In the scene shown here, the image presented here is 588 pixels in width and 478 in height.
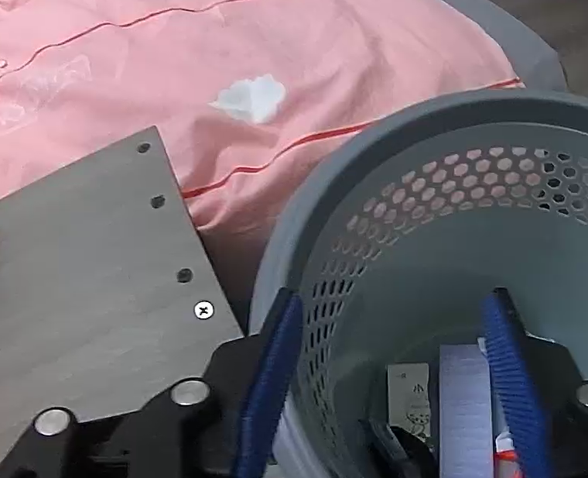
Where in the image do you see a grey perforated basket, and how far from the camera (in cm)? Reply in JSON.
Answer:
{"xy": [513, 131], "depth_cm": 24.7}

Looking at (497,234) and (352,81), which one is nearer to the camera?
(497,234)

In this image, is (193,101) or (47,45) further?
(47,45)

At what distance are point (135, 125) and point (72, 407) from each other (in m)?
0.272

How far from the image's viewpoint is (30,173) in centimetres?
38.6

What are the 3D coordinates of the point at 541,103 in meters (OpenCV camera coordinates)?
(0.135, -0.074, 0.230)

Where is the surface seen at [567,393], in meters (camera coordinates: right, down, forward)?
(0.048, 0.030, 0.074)

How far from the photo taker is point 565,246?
295 mm

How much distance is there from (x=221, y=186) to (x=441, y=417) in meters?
0.262

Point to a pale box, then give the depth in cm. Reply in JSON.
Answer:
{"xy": [463, 432], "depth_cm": 34.7}

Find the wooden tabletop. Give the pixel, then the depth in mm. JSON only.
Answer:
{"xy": [80, 255], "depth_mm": 240}

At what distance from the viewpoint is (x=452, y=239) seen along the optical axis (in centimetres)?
31.4

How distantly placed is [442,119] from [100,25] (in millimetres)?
410

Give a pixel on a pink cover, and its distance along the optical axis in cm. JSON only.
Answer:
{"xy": [120, 36], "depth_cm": 45.4}

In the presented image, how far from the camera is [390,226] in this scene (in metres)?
0.281

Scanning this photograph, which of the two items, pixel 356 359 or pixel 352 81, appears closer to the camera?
pixel 356 359

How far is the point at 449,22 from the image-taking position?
501mm

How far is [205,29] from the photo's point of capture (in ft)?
1.522

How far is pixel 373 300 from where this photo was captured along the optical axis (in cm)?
31.3

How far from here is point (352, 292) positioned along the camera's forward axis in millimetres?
286

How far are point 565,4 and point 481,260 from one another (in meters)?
1.700
